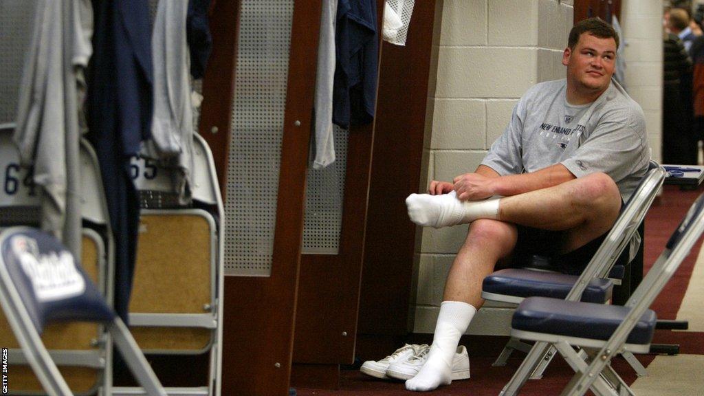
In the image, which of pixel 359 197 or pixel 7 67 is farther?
pixel 359 197

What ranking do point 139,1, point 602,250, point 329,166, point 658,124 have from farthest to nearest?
point 658,124
point 329,166
point 602,250
point 139,1

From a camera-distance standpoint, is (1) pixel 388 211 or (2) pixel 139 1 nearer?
(2) pixel 139 1

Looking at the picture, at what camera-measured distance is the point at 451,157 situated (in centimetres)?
898

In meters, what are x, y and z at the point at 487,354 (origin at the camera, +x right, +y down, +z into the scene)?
(0.54, 0.62, 8.90)

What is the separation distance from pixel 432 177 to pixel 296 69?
2331 millimetres

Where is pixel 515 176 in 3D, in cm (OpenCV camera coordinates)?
(56, -7, 764)

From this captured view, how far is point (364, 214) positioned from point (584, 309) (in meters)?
2.21

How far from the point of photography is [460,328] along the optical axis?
24.1 ft

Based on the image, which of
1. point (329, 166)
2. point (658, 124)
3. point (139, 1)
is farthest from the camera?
point (658, 124)

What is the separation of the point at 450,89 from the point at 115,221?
3.67 m

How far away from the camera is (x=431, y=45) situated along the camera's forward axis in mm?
8602

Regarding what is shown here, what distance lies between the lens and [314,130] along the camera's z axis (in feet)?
22.9

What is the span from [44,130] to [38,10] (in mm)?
295

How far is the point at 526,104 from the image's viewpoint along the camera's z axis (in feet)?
26.9

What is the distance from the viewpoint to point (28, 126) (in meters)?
5.01

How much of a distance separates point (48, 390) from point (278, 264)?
277 cm

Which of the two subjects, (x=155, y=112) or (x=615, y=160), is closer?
(x=155, y=112)

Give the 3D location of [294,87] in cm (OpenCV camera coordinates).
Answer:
(-17, -33, 679)

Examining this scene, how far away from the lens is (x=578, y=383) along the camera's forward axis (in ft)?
18.2

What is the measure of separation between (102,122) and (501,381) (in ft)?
9.35

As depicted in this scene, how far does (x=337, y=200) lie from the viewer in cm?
781

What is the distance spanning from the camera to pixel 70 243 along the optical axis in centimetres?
520
